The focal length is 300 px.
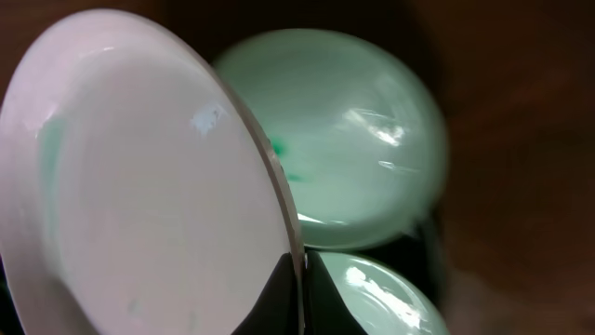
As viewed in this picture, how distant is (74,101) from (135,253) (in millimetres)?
77

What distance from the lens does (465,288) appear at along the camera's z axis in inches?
11.23

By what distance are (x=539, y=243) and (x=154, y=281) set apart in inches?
11.72

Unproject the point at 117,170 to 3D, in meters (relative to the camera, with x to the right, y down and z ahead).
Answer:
(-0.084, 0.002, 0.142)

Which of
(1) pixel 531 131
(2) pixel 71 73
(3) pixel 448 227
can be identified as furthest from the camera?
(3) pixel 448 227

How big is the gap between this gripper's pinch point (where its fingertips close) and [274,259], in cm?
1.9

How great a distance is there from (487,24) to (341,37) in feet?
0.329

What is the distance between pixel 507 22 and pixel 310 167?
0.568 feet

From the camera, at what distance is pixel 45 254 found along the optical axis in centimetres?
15.6

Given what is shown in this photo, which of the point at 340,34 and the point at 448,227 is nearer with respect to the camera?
the point at 340,34

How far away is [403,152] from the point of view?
0.237m

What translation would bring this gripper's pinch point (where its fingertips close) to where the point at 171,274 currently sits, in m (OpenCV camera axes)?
(-0.056, 0.015, 0.043)

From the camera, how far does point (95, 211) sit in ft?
0.493

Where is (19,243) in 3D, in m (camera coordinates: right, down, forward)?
(-0.141, 0.039, 0.153)

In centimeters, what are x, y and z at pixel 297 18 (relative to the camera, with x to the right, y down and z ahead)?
(0.2, -11.4, 23.1)

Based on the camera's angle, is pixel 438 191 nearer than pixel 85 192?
No

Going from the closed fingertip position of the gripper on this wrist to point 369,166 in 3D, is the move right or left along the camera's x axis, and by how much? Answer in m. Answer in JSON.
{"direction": "right", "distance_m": 0.061}

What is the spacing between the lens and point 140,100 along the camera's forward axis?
0.426ft

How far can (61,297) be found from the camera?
0.515ft

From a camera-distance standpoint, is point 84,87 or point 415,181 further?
point 415,181

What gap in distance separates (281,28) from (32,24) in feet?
0.782

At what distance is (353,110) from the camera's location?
0.764 feet

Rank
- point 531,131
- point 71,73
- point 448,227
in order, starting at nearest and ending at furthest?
point 71,73, point 531,131, point 448,227

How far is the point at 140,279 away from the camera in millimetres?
145

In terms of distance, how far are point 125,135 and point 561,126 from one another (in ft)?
0.939

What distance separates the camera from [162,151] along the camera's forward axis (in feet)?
0.425

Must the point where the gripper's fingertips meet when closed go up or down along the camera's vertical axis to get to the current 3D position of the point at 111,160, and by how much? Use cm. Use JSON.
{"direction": "up", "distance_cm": 3.8}
